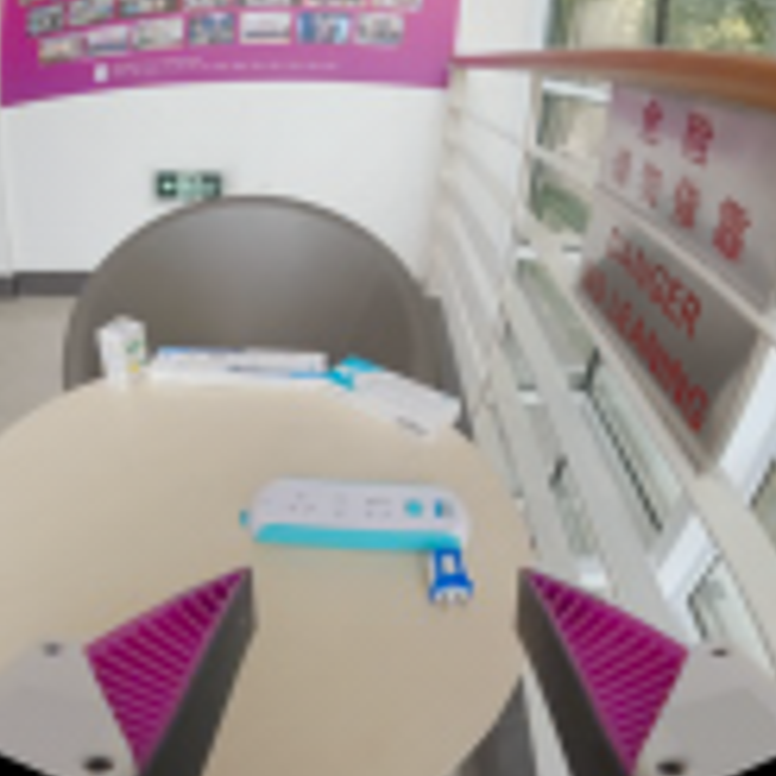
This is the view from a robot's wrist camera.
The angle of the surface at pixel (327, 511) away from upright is 87 deg.
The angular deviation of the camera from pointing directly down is 57 deg.
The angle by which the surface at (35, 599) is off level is 0 deg.
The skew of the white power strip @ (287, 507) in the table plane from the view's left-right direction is 0 deg.
